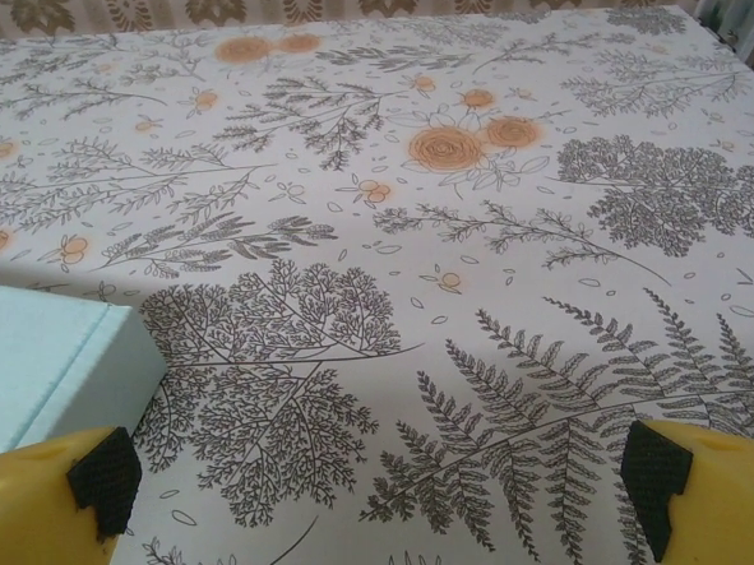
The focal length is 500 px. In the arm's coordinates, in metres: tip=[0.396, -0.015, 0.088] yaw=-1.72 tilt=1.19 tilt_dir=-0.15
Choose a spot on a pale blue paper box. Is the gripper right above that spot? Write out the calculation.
Pale blue paper box: pixel (56, 366)
Spot straight below the gripper: (388, 548)
Offset right in the image ~ -0.094 m
Offset up in the image ~ 0.038 m
Image right, in the arm's axes = (cos(yaw), sin(yaw)) = (cos(-1.72), sin(-1.72)) = (-0.149, -0.989)
Image up, in the arm's axes = (-sin(yaw), cos(yaw)) = (0.989, -0.149)
Move = offset right * image right + offset up * image up = -0.094 * (-0.149, -0.989) + 0.038 * (0.989, -0.149) = (0.052, 0.087) m
Target = tip + move = (0.396, -0.015) + (0.052, 0.087) = (0.448, 0.072) m
Distance to move = sqrt(0.052**2 + 0.087**2) = 0.101 m
Lined up (within 0.02 m)? 0.101 >= 0.02, so no
